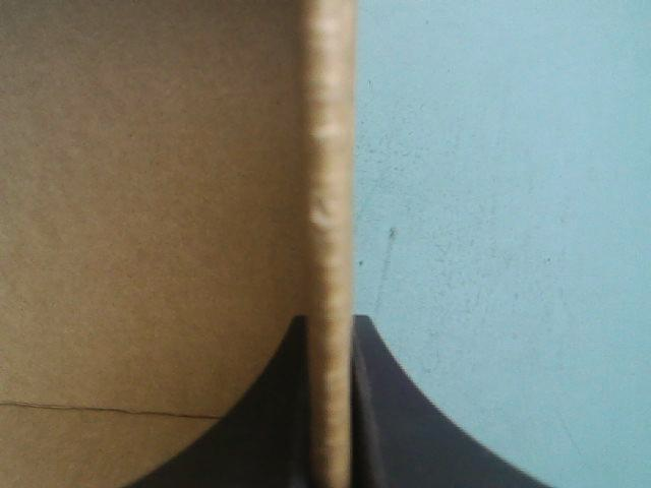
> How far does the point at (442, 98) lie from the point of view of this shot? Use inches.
18 in
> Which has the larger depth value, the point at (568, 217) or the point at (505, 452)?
the point at (568, 217)
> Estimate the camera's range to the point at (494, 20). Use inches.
19 in
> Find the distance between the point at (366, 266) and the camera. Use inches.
16 in
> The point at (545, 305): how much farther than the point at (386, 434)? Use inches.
13 in
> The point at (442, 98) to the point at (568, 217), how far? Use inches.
6 in
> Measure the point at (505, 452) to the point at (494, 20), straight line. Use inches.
15 in
